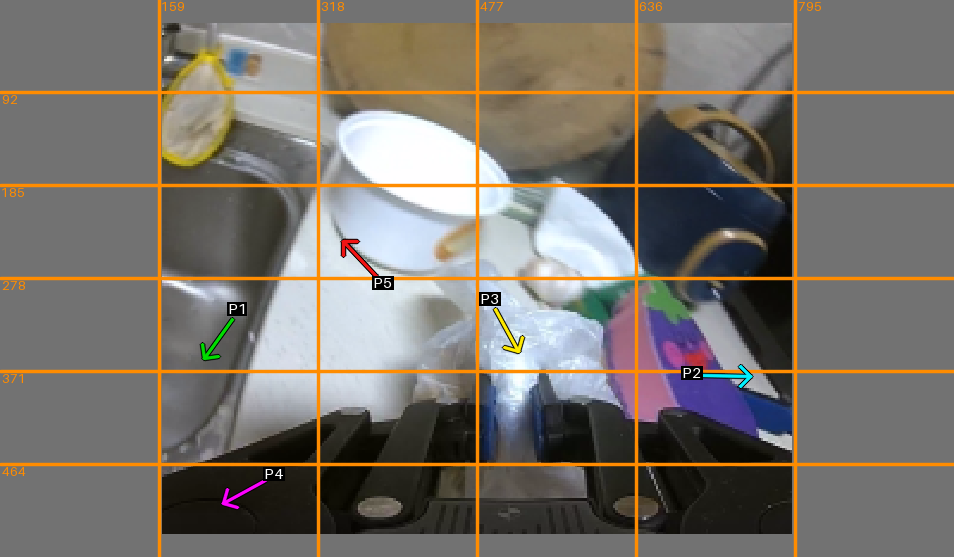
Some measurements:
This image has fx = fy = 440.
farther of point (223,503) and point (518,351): point (518,351)
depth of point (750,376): 45.6 cm
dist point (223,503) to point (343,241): 30.0 cm
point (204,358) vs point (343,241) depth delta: 8.5 cm
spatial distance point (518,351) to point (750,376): 46.0 cm
